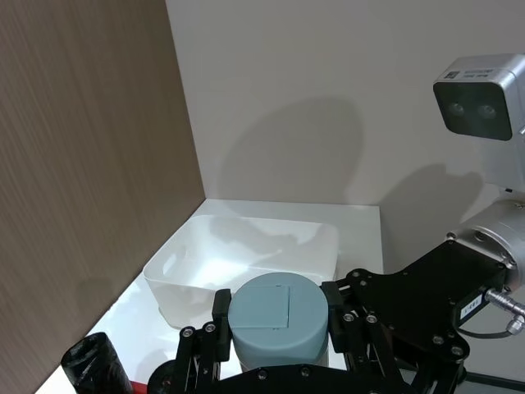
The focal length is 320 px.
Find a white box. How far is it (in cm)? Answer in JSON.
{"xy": [214, 254], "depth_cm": 68.7}
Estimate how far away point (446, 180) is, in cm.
76.6
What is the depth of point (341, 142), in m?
0.79
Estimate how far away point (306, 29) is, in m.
0.69
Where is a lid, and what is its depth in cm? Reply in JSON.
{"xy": [277, 313], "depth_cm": 16.7}
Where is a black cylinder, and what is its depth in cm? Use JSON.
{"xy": [92, 365], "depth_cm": 32.4}
